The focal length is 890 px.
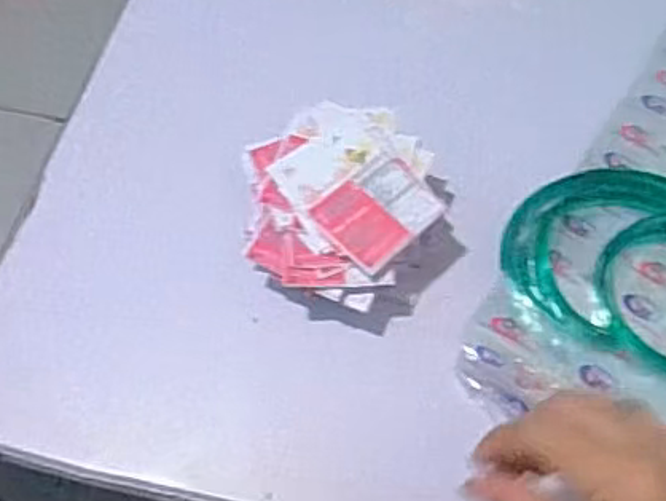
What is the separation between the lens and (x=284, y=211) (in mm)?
490

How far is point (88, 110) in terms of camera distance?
574mm

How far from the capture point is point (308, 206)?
48.9cm

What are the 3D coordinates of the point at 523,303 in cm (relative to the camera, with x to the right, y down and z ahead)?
(10.3, 2.8, 47.9)

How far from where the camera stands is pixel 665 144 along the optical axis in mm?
529

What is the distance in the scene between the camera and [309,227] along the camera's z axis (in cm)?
48.3

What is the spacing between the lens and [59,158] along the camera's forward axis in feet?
1.837

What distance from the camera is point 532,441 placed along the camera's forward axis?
35.5cm

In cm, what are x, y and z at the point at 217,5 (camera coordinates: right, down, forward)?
(-8.2, -17.4, 62.3)

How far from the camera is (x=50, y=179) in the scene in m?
0.553

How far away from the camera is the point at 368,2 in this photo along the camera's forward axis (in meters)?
0.632

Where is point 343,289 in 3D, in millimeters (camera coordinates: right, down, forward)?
(6, 20, 476)
